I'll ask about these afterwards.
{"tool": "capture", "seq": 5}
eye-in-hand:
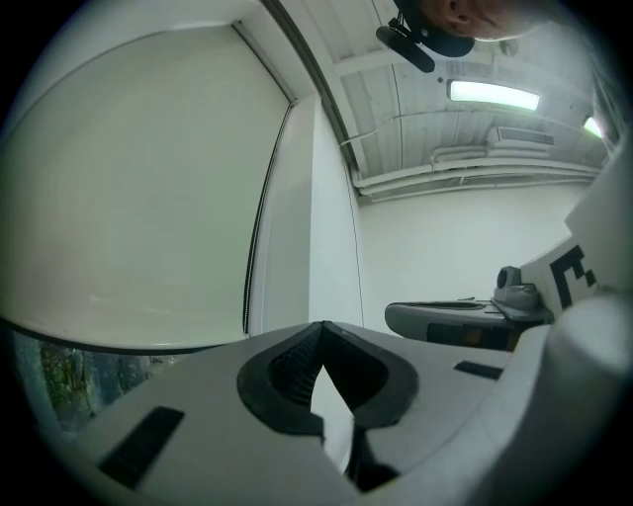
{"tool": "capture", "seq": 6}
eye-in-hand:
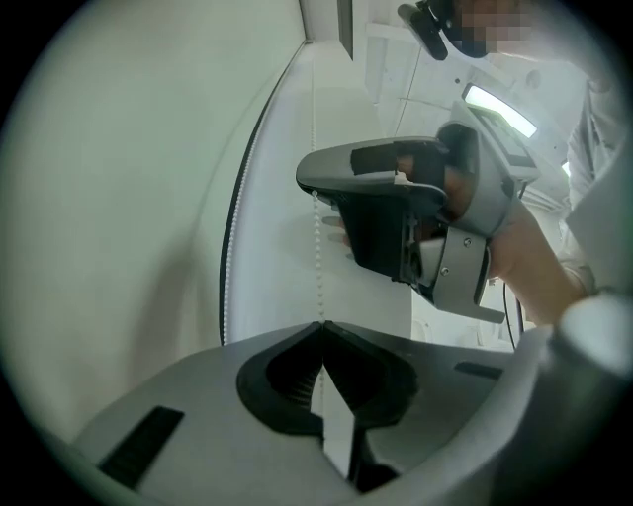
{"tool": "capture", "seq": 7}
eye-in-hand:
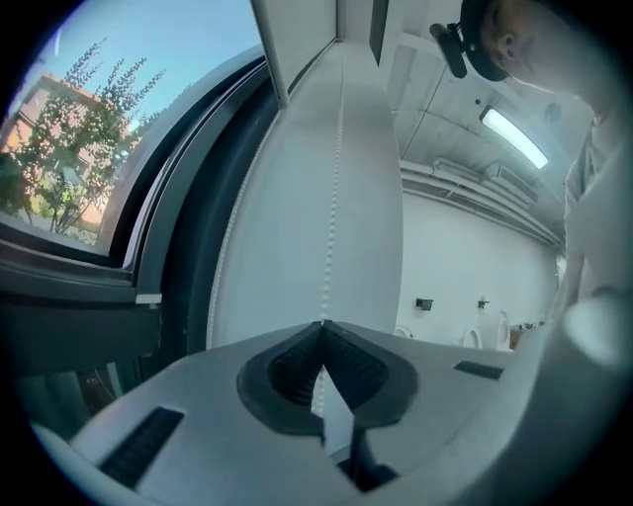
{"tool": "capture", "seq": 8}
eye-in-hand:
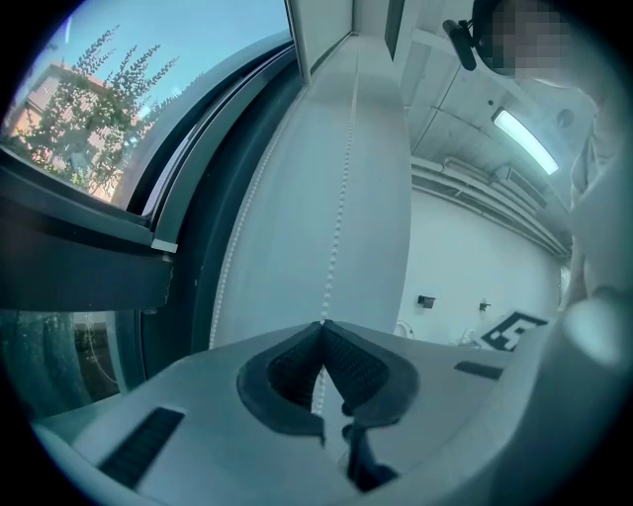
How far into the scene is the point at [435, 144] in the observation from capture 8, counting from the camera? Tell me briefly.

Roughly 47.7 in from the viewpoint.

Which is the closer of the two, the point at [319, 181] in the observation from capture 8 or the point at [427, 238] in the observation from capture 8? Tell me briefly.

Going with the point at [319, 181] in the observation from capture 8.

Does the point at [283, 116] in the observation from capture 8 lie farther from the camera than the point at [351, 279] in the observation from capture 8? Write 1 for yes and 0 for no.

1

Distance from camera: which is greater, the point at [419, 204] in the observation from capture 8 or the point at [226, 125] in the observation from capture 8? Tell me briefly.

The point at [419, 204] in the observation from capture 8 lies farther out.

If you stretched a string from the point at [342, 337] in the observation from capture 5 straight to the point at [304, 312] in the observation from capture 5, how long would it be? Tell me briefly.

My estimate is 11.4 in.

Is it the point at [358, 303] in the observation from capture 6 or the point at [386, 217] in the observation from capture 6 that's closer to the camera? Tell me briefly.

Going with the point at [386, 217] in the observation from capture 6.

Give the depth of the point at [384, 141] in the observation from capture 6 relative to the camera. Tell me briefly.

The camera is 3.7 in from the point at [384, 141] in the observation from capture 6.

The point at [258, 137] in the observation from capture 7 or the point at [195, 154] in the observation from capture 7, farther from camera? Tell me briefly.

I'd go with the point at [258, 137] in the observation from capture 7.

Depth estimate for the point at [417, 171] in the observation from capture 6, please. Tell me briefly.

Around 3.6 in.

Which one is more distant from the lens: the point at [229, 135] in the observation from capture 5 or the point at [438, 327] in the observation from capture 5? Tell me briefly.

The point at [229, 135] in the observation from capture 5 is the farther one.

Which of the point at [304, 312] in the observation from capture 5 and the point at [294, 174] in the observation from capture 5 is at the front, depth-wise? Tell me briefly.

Looks like the point at [304, 312] in the observation from capture 5.

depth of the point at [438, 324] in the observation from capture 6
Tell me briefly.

50.1 in or so.

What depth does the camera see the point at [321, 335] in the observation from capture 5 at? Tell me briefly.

Roughly 3.8 in.

